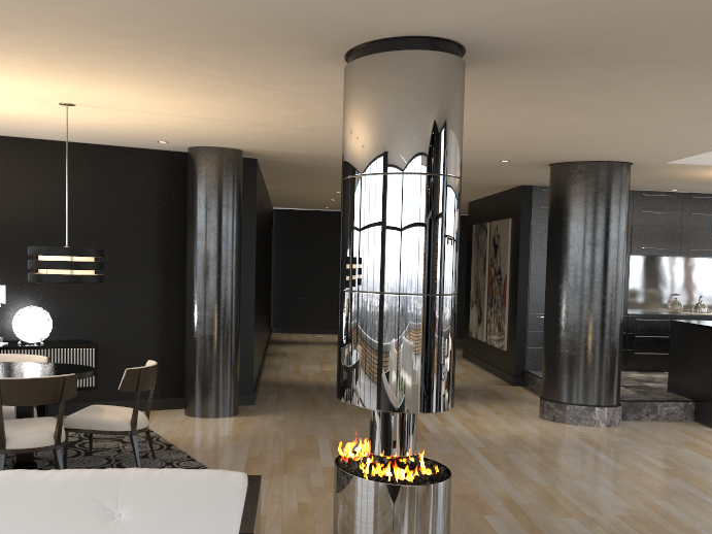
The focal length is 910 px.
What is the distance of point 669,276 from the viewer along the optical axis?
42.9ft

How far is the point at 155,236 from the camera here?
9726mm

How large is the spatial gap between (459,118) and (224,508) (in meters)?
2.25

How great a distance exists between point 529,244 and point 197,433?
5.67 metres

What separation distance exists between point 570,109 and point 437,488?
3.04m

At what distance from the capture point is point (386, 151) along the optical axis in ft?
14.9

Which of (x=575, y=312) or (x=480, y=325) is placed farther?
(x=480, y=325)

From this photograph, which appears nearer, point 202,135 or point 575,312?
point 202,135

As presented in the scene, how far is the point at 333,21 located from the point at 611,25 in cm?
126

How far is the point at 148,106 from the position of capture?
697cm

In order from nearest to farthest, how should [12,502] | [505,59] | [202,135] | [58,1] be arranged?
[12,502]
[58,1]
[505,59]
[202,135]

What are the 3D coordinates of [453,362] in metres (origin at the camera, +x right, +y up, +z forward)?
(0.50, -0.49, 4.65)

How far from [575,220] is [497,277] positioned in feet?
13.4

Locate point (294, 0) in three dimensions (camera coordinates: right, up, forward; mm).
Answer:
(-258, 1126, 3976)

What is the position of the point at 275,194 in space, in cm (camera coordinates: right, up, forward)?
(-136, 123, 1578)

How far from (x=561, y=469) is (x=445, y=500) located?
2.92m

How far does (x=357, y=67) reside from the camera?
15.5 feet

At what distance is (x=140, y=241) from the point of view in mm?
9658

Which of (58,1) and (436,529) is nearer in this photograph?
(58,1)

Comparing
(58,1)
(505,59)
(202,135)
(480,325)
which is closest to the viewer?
(58,1)

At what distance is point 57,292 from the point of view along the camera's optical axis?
930 cm

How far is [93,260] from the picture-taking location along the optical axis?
23.0 ft

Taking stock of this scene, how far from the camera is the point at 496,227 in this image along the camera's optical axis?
13568 mm
